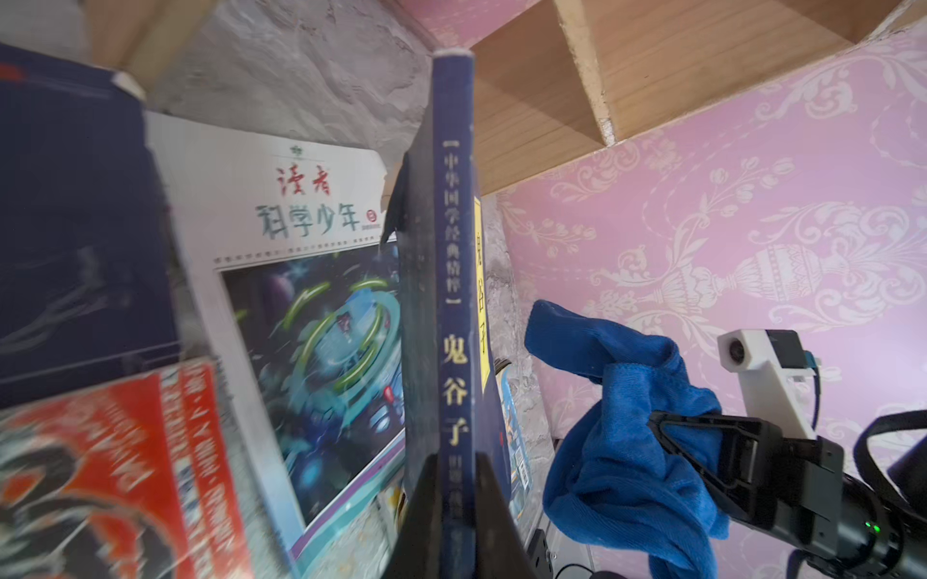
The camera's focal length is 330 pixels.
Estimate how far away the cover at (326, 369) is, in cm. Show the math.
True size ~ 26.2 cm
Endpoints: (261, 135), (365, 506)
Size in the image = sqrt((365 - 261)**2 + (506 - 135)**2) = 385 px
Distance from the camera = focal length * true size / size in the image = 330 * 26.2 / 385 = 22.5 cm
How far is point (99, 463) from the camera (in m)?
0.129
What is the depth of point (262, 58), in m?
0.249
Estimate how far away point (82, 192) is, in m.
0.140
